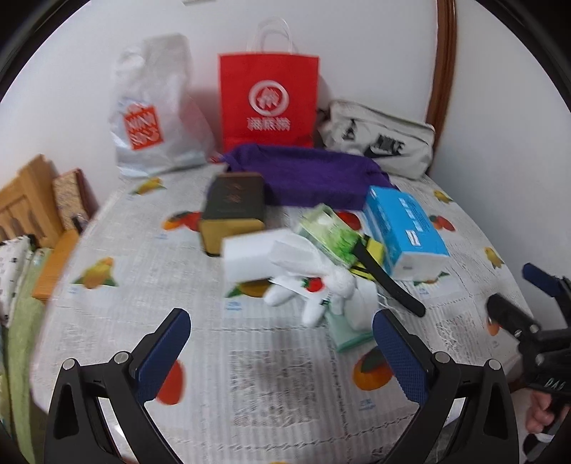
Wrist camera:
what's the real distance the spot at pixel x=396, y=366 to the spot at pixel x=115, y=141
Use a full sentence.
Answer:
As the crow flies, the spot at pixel x=396, y=366 to the spot at pixel x=115, y=141 is 60.2 cm.
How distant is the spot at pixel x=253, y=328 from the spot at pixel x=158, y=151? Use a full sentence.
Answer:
From the spot at pixel x=158, y=151 to the spot at pixel x=253, y=328 it is 41.1 cm.
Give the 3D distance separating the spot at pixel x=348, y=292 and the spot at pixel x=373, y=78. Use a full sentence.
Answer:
The 3D distance between the spot at pixel x=348, y=292 and the spot at pixel x=373, y=78 comes to 68.3 cm.
